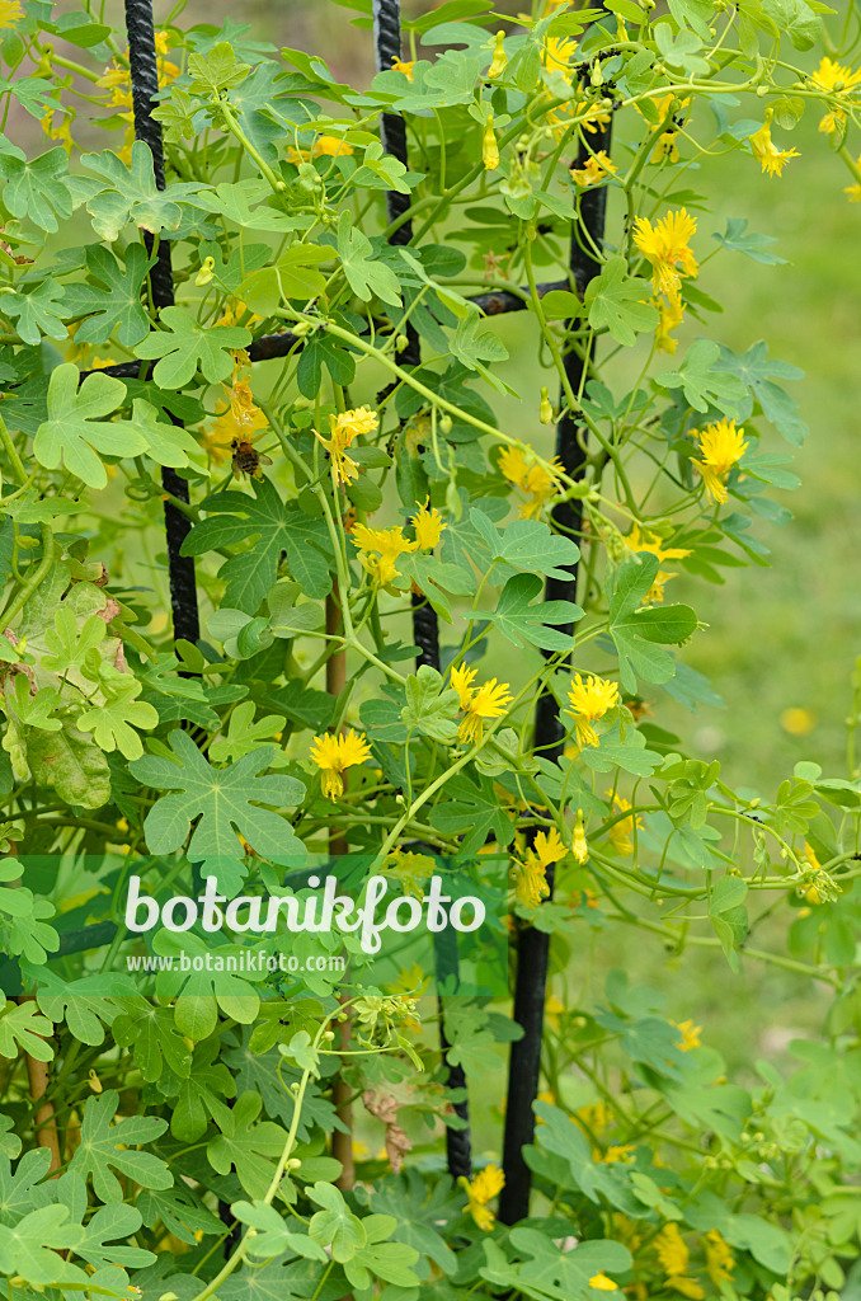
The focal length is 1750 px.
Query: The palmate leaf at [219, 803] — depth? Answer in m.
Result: 0.622m
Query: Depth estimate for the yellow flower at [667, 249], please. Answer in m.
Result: 0.670m
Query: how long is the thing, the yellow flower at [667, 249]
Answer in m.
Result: 0.030m
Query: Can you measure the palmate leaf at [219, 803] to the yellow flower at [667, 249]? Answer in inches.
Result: 10.7in
